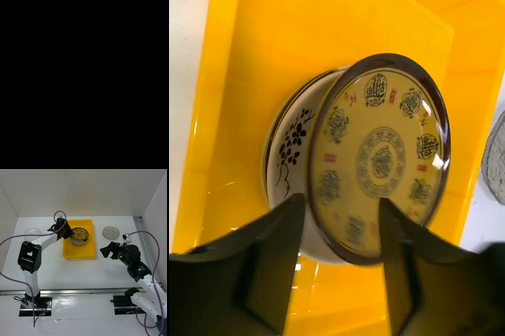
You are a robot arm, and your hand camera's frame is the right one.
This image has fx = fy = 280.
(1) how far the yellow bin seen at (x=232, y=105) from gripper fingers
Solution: approximately 10.6 cm
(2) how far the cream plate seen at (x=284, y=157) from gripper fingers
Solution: approximately 4.8 cm
